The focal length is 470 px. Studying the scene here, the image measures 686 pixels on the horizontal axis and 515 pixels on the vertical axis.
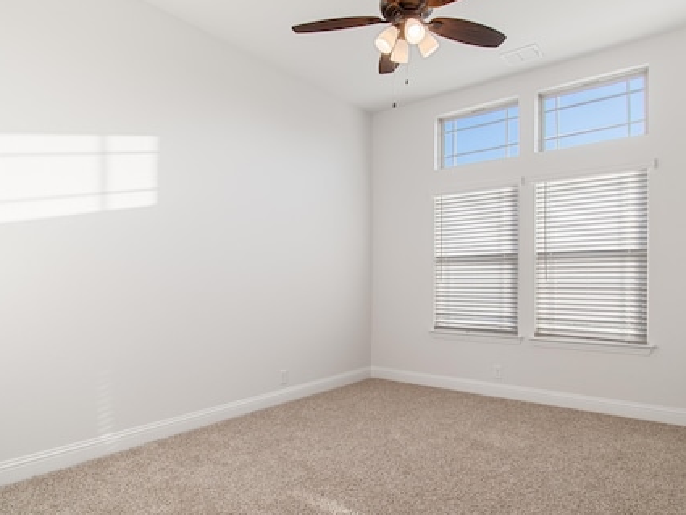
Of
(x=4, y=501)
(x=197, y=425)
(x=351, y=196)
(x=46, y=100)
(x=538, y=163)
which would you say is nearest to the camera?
(x=4, y=501)

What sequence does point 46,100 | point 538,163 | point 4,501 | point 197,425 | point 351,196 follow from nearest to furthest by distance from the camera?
point 4,501, point 46,100, point 197,425, point 538,163, point 351,196

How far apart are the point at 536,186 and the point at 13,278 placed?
3.88 metres

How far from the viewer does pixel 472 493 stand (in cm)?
233

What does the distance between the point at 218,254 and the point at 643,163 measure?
3328 mm

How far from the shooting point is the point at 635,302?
3.65 meters

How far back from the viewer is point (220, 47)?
377 centimetres

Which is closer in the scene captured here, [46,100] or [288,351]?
[46,100]

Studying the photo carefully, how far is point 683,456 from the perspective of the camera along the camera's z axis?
2.78 metres

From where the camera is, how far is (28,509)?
7.38ft

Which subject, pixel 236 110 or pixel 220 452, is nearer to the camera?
pixel 220 452

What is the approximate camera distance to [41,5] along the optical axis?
2793mm

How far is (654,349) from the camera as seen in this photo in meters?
3.52

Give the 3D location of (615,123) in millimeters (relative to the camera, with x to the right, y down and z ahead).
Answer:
(2204, -1075, 3821)

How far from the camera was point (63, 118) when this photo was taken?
2859mm

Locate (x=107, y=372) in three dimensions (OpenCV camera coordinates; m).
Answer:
(-1.48, 0.73, 2.99)

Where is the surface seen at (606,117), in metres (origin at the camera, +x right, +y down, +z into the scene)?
(2.16, -1.14, 3.88)

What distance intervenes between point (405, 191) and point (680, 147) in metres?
2.38

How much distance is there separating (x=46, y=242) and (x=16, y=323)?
0.47 m

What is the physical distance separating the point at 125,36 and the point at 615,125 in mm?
3692

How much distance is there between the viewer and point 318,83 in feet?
14.9

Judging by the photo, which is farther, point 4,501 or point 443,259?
point 443,259

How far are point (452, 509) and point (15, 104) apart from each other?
10.2ft
